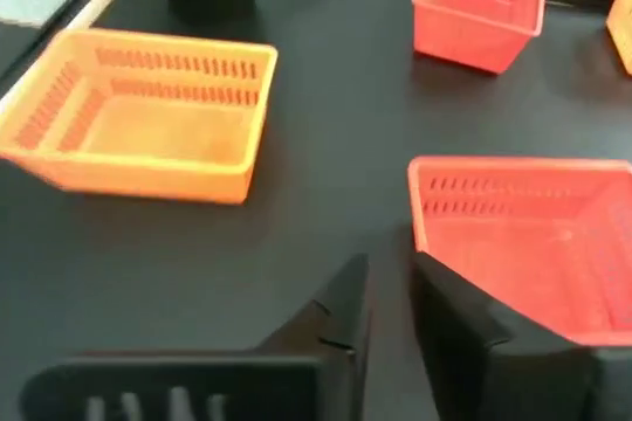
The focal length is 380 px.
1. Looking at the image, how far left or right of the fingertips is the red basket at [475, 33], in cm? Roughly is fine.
9 cm right or so.
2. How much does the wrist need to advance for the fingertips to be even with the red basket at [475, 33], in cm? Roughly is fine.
About 27 cm, forward only.
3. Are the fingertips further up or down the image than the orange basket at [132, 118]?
The fingertips are further down in the image.
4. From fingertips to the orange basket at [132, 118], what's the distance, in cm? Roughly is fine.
Close to 29 cm.
